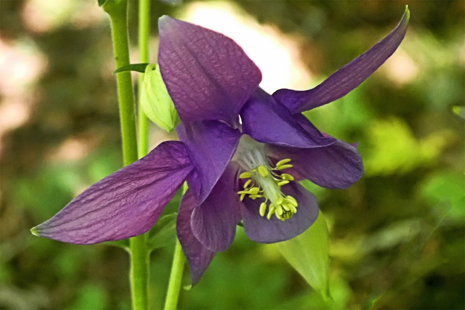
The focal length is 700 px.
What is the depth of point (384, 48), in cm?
9.0
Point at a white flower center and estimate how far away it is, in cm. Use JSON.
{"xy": [264, 179], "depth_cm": 10.1}
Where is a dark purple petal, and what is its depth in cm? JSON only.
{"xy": [122, 199], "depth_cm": 9.0}
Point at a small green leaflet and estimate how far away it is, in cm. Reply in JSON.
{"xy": [310, 255], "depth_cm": 10.4}
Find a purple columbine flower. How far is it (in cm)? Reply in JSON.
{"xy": [224, 152], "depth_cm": 9.2}
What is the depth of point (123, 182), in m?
0.09
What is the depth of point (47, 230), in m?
0.09
